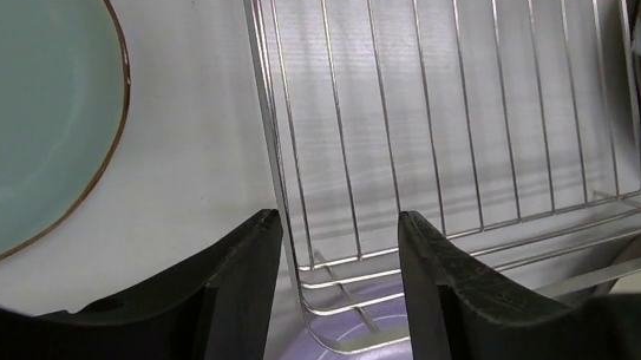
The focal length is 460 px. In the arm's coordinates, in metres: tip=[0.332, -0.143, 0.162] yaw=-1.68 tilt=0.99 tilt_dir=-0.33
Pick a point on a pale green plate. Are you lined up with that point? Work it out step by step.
Pale green plate: at (51, 61)
Spot straight below the gripper: (274, 208)
Gap right in the picture ≈ -0.119 m
Gap up in the picture ≈ 0.078 m
Picture right, in the arm's axes = (cos(yaw), sin(yaw)) = (cos(-1.68), sin(-1.68)) = (-0.109, -0.994)
Picture up, in the arm's axes = (-sin(yaw), cos(yaw)) = (0.994, -0.109)
Move = gap right × picture right + gap up × picture up = -0.119 × (-0.109, -0.994) + 0.078 × (0.994, -0.109) = (0.091, 0.110) m
Target = tip + move = (0.332, -0.143) + (0.091, 0.110) = (0.423, -0.033) m
Length of the move = √(0.091² + 0.110²) = 0.143 m
Lined up (within 0.02 m)? 0.143 ≥ 0.02, so no
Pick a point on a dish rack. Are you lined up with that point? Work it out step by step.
Dish rack: at (444, 72)
Spot straight below the gripper: (274, 208)
Gap right in the picture ≈ 0.117 m
Gap up in the picture ≈ 0.092 m
Picture right, in the arm's axes = (cos(yaw), sin(yaw)) = (cos(-1.68), sin(-1.68)) = (-0.109, -0.994)
Picture up, in the arm's axes = (-sin(yaw), cos(yaw)) = (0.994, -0.109)
Move = gap right × picture right + gap up × picture up = 0.117 × (-0.109, -0.994) + 0.092 × (0.994, -0.109) = (0.079, -0.126) m
Target = tip + move = (0.332, -0.143) + (0.079, -0.126) = (0.411, -0.269) m
Length of the move = √(0.079² + (-0.126)²) = 0.149 m
Lined up (within 0.02 m)? 0.149 ≥ 0.02, so no
